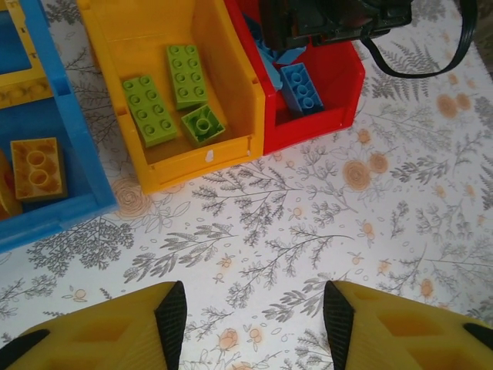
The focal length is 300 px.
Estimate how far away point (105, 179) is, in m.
0.204
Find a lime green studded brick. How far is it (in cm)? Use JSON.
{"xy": [152, 119], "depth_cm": 28.2}
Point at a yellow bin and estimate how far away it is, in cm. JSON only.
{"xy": [131, 32], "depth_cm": 30.6}
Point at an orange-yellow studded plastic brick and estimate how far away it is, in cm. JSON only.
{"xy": [36, 158], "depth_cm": 24.2}
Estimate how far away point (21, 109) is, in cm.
26.4
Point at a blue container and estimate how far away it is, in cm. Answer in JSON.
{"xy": [36, 225], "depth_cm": 20.5}
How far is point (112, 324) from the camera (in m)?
0.071
